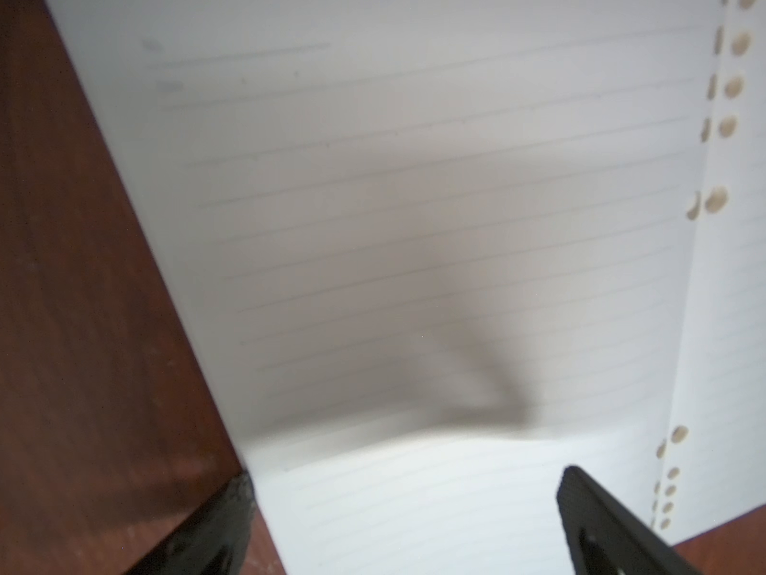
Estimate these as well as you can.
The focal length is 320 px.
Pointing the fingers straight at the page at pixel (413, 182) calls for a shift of 0mm to the right and 75mm up.
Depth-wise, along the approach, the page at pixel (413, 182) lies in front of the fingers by 20mm.
